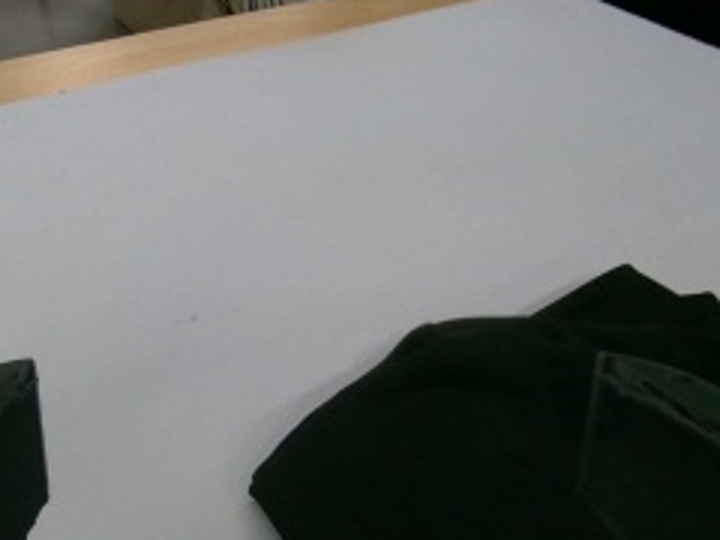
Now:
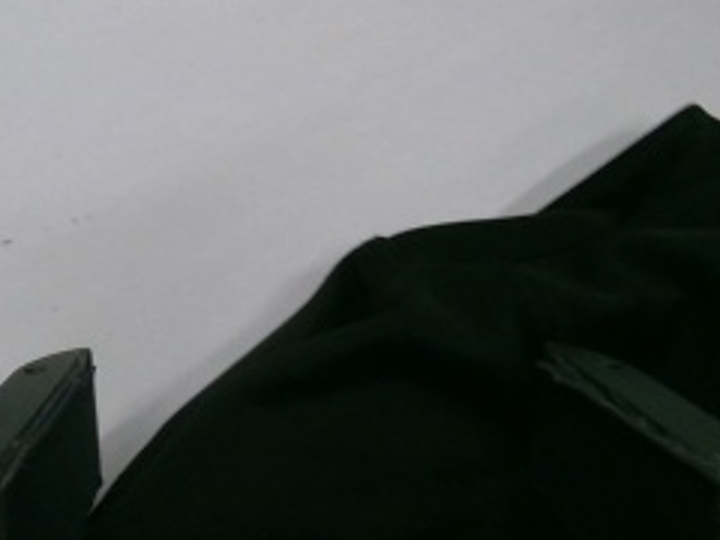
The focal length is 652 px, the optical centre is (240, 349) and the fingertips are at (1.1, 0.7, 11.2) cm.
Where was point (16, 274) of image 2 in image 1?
[200, 337]
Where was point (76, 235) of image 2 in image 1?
[235, 316]
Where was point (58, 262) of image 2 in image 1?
[225, 332]
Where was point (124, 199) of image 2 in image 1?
[264, 298]
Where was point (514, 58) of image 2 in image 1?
[510, 229]
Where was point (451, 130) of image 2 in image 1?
[470, 270]
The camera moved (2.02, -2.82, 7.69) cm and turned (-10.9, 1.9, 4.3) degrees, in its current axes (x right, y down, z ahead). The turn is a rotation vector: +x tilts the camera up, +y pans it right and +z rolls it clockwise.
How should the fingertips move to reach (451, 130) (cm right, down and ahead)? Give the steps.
Match in image 1: (470, 270)
Lens distortion: small
Without the rotation = (470, 270) rotated by (10.9, -1.9, -4.3) degrees = (444, 124)
Shift in x = 444 − 451 = -7 px, too small to triangulate
Depth ≈ 16.1 cm
Right of the camera = (x − centre x) × depth / focal length = (451 − 240) × 16.1 / 652 = 5.2 cm
Down from the camera = (y − centre y) × depth / focal length = (130 − 349) × 16.1 / 652 = -5.4 cm
From the fingertips = (right, down, depth) − fingertips = (5.2, -5.4, 16.1) − (1.1, 0.7, 11.2) = (4.1, -6.1, 4.9) cm
Would the fingertips close on that exact spot? no
